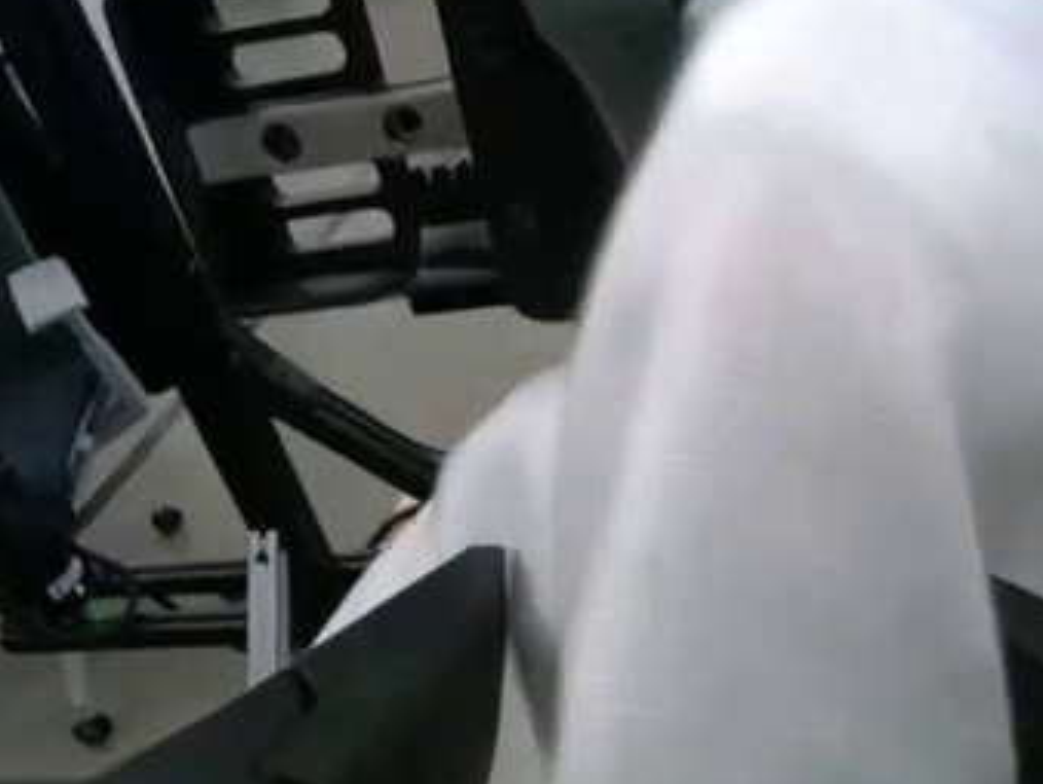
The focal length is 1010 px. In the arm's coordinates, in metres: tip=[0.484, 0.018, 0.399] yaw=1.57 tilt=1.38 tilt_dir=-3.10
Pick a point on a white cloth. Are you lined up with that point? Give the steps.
White cloth: pixel (862, 415)
Where the gripper would land if lowered straight down: (711, 589)
Offset right in the image ≈ 0.015 m
Offset up in the image ≈ -0.016 m (measured parallel to the ground, though from here the point appears above the landing spot)
Image right, in the arm's axes = (cos(yaw), sin(yaw)) = (cos(1.57), sin(1.57)) = (0.001, 1.000)
Image up, in the arm's axes = (-sin(yaw), cos(yaw)) = (-1.000, 0.001)
Move = offset right * image right + offset up * image up = 0.015 * (0.001, 1.000) + (-0.016) * (-1.000, 0.001) = (0.016, 0.015) m
New position = tip + move = (0.484, 0.018) + (0.016, 0.015) = (0.500, 0.033) m
Length of the move = sqrt(0.016^2 + 0.015^2) = 0.022 m
Lined up (within 0.02 m)? 0.022 >= 0.02, so no
